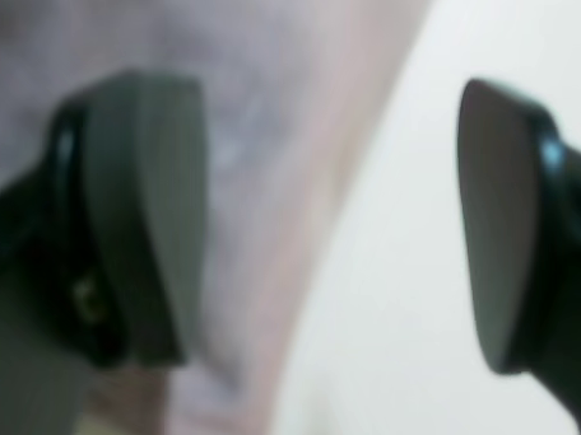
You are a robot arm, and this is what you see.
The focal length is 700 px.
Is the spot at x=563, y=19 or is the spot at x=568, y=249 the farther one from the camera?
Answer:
The spot at x=563, y=19
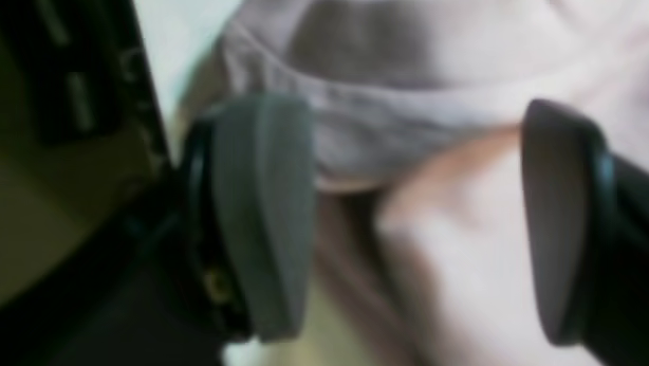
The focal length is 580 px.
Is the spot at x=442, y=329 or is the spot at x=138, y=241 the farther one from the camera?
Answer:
The spot at x=442, y=329
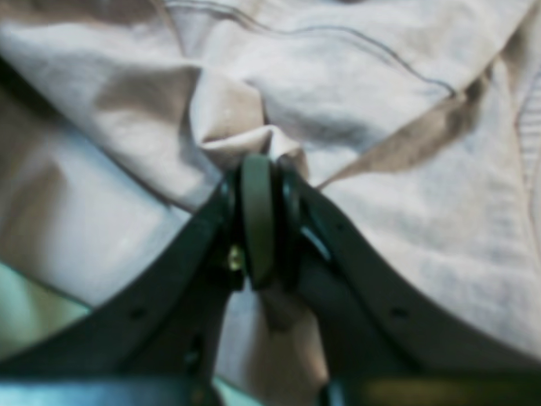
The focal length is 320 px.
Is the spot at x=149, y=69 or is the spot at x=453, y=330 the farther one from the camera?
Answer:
The spot at x=149, y=69
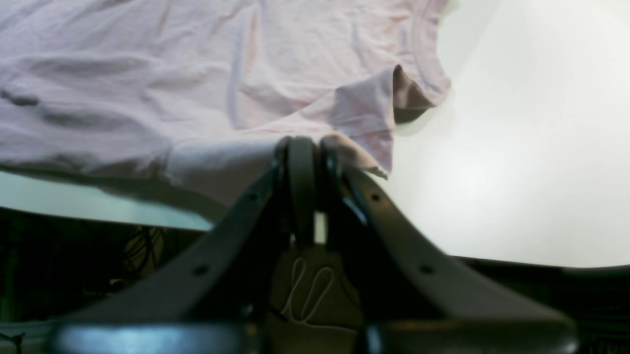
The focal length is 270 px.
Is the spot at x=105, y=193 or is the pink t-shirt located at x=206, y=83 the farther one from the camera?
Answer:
The pink t-shirt located at x=206, y=83
